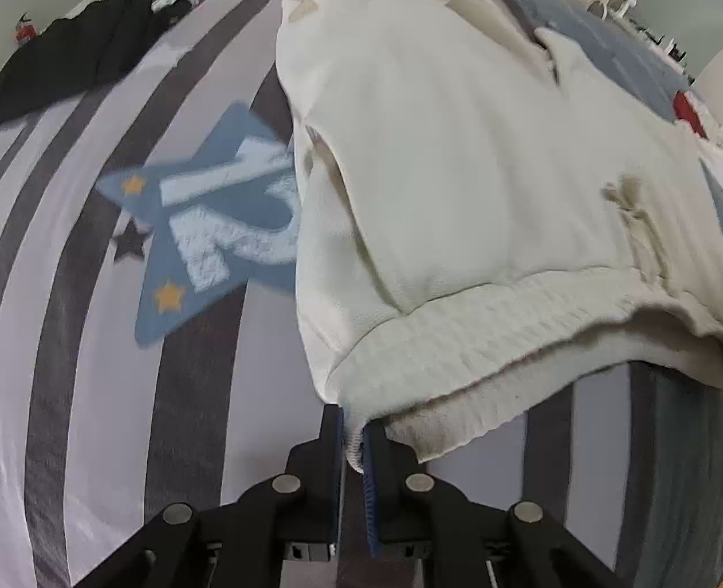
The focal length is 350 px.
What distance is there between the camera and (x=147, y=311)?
0.459 ft

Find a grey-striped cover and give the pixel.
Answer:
(73,301)

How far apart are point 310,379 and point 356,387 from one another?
0.089 ft

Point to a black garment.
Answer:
(67, 66)

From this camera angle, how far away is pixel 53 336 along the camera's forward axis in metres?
0.126

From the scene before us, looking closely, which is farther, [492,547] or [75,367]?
[75,367]

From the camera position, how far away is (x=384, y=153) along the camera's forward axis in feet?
0.552

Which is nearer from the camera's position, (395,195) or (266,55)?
(395,195)

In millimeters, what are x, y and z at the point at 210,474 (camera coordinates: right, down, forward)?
(-61, 72, 119)

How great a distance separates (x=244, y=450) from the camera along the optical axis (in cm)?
12.5

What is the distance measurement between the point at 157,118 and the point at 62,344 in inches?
6.06

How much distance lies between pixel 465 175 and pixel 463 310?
0.078 m

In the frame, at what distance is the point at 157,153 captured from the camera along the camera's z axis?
0.174 meters

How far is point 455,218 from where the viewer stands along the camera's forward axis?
6.51 inches

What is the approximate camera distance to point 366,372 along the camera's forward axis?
0.126 meters

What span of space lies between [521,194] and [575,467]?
15.8 cm

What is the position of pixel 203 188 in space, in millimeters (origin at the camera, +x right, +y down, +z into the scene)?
(-83, -57, 168)

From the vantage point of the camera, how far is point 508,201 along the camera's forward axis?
18.1cm
